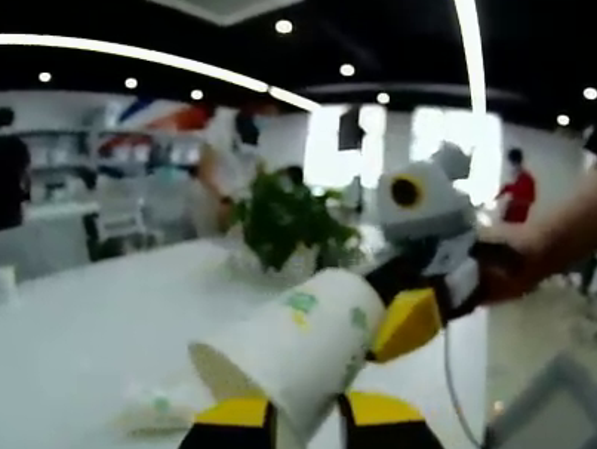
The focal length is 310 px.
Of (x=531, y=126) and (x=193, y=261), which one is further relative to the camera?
(x=531, y=126)

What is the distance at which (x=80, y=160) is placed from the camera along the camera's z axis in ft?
12.779

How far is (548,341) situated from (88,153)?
6119 mm

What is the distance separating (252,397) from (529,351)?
2.662 meters

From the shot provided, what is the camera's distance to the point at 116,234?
253.9 centimetres

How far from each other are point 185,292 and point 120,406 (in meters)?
0.457

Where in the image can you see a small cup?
(5, 283)

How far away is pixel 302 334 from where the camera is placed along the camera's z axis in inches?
4.67

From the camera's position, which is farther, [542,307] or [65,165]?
[65,165]

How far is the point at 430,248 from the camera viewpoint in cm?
23.9

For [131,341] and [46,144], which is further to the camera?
[46,144]

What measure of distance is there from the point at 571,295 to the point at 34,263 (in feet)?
16.482

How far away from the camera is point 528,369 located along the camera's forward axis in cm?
160.0

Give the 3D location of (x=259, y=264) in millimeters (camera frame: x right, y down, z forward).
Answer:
(-125, 129, 1016)

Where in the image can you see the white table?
(31, 384)

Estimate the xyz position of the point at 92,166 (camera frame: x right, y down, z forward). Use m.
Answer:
(-3.140, -0.970, 4.050)

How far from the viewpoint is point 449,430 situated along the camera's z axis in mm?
337

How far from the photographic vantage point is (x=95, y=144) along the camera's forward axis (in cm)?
407.1

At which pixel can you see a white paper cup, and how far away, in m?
[305, 340], 0.117 m

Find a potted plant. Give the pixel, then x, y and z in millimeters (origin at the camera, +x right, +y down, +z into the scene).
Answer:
(291, 221), at (-19, -8, 820)

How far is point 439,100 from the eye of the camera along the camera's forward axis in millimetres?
4820
